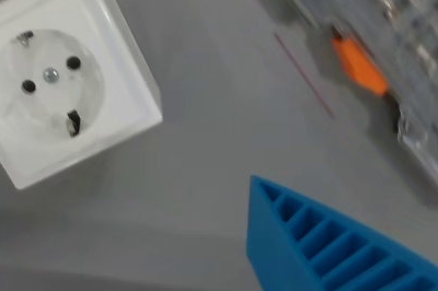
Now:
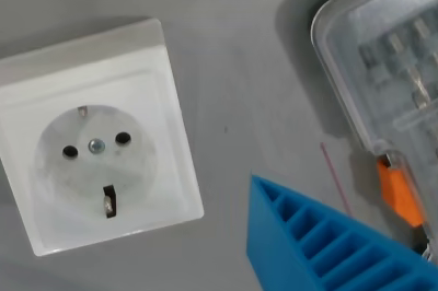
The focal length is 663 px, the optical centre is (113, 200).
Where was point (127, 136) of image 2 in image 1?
[77, 59]
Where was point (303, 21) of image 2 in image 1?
out of view
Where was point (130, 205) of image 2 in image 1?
[90, 121]
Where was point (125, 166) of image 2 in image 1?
[81, 89]
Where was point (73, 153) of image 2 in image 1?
[32, 87]
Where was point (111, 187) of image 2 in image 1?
[74, 112]
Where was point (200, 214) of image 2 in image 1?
[158, 119]
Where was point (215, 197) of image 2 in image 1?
[185, 109]
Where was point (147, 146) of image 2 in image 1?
[91, 62]
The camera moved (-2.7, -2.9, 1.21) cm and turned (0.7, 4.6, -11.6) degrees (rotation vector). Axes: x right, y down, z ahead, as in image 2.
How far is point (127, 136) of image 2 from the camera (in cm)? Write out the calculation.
Match in image 1: (77, 59)
Lens distortion: small
With the camera's turn undone = (77, 59) rotated by (-0.7, -4.6, 11.6) degrees = (52, 57)
Parallax in y = 57 - 136 = -79 px
Pixels from centre = 57 - 200 = -143 px
Depth = (focal length · move down - pixels from centre · move ahead) / parallax = (663 · (-2.9) - (-143) · 1.21) / (-79) = (-1922.7 - (-173.03)) / (-79) = -1749.67 / (-79) = 22.1 cm
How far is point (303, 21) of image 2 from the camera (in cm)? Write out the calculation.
Match in image 1: out of view, so can't triangulate
Depth by eye ≈ 24.2 cm
